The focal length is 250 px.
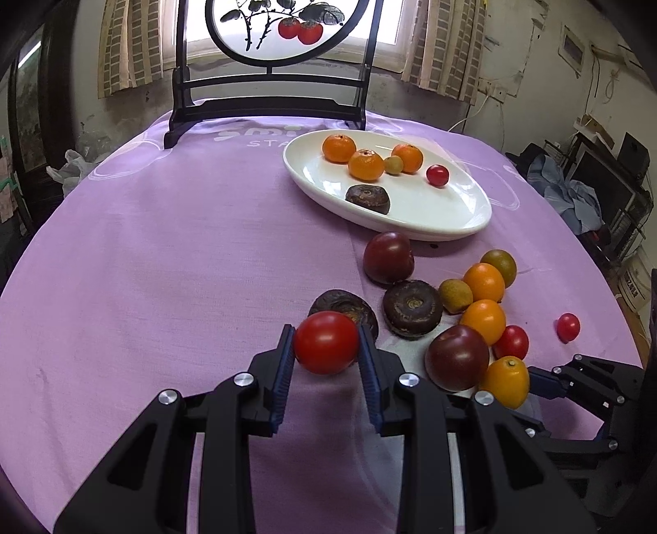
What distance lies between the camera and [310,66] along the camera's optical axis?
773mm

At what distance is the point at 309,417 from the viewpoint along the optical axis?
0.121 meters

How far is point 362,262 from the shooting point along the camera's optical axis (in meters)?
0.203

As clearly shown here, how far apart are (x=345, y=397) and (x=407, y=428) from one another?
7.4cm

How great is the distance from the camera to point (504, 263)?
0.185 metres

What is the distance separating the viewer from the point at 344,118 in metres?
0.409

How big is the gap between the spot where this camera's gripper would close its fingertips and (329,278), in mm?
64

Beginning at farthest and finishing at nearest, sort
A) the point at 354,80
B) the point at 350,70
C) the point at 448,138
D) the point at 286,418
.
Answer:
the point at 350,70
the point at 448,138
the point at 354,80
the point at 286,418

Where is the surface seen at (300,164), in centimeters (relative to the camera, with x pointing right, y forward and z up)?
(-2.9, 27.9, 12.5)

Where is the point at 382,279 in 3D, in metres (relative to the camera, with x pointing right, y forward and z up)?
(0.041, 0.178, -0.007)

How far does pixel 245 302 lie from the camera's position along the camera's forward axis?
0.165 meters

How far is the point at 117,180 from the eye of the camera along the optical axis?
0.787 ft

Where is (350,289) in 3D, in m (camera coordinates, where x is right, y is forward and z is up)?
(0.018, 0.183, -0.014)

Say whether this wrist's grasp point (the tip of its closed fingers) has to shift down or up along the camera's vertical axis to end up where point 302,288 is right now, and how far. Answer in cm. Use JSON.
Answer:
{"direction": "up", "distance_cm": 2.2}

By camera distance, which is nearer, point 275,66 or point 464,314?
point 464,314

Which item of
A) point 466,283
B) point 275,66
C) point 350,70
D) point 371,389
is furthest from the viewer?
point 350,70

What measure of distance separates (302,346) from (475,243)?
23.6 centimetres

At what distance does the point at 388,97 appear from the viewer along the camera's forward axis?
88.0 cm

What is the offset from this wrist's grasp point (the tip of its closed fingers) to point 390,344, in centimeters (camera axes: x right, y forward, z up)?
(4.4, 2.8, -1.4)

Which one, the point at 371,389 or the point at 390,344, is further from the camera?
the point at 390,344

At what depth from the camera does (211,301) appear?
16.1cm

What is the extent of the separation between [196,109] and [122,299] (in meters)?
0.405

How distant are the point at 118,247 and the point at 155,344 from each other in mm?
115

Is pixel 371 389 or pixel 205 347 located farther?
pixel 205 347

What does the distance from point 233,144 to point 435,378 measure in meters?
0.377

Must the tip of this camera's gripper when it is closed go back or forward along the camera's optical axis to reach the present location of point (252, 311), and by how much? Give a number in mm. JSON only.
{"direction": "forward", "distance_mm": 31}

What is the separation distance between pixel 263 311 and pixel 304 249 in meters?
0.066
